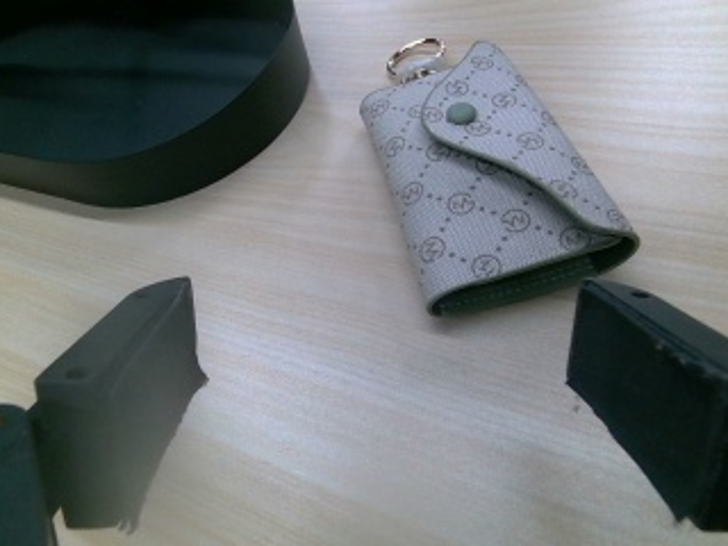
Q: the depth at the spot at (638, 381)? Roughly is fine. Don't use digits.
A: eighty-two millimetres
Q: For this photo, is the spot at (335, 324) or the spot at (224, 513) closer to the camera?
A: the spot at (224, 513)
Q: Camera distance of the spot at (674, 312)? Roughly is fine. Don't use digits.
A: eighty-five millimetres
Q: Depth reading at the spot at (462, 499)? Roughly is fine. Don't use digits.
A: one hundred thirty-four millimetres
Q: I want the one farther from the camera, the spot at (387, 251) or the spot at (51, 472).
A: the spot at (387, 251)
